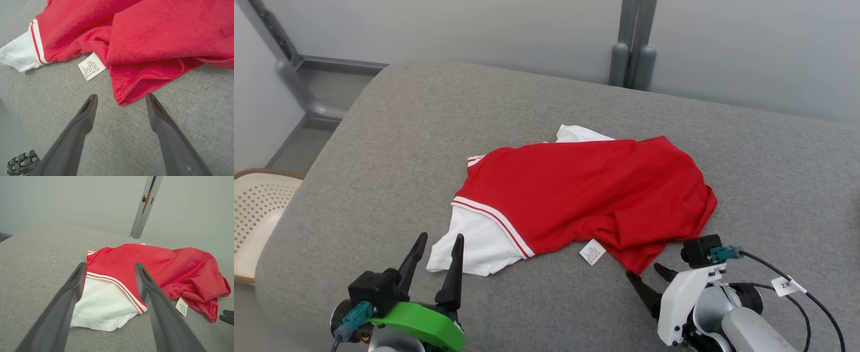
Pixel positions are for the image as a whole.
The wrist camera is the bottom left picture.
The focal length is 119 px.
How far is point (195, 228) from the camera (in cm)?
76.5
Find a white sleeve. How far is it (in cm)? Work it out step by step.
Location: (102, 303)
Endpoints: (102, 330), (113, 282)
Span in the image = √((113 - 102)² + (330 - 282)²) = 49 px
True span ≈ 8.4 cm
Distance from the camera = focal length × true span / span in the image = 119 × 8.4 / 49 = 20.4 cm
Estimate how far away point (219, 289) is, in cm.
25.5
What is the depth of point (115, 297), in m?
0.214
